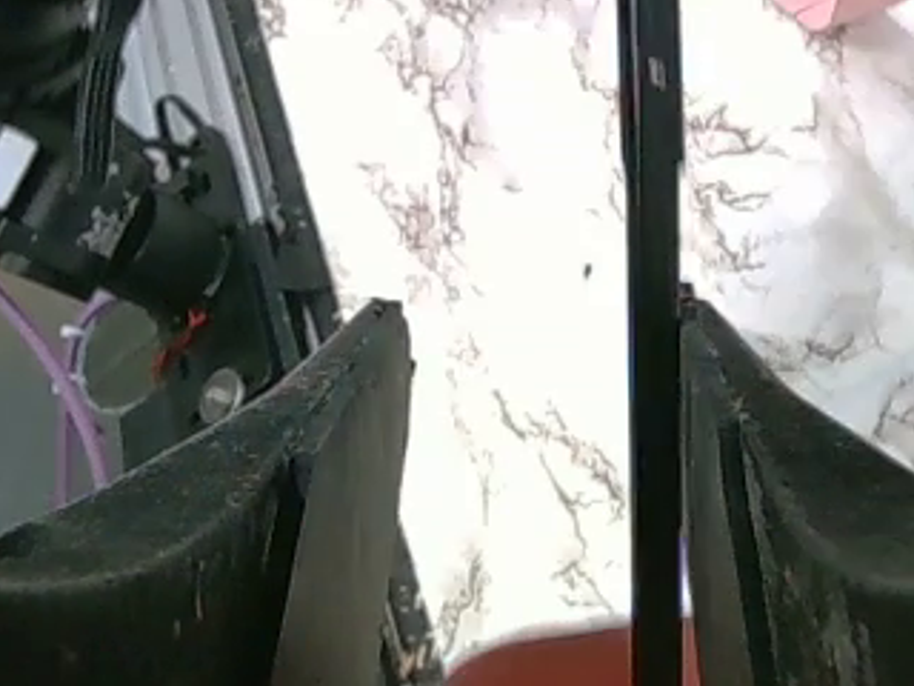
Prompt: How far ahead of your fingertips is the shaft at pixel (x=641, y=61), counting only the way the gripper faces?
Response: 1.2 cm

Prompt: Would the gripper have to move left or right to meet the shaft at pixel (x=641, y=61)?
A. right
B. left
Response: A

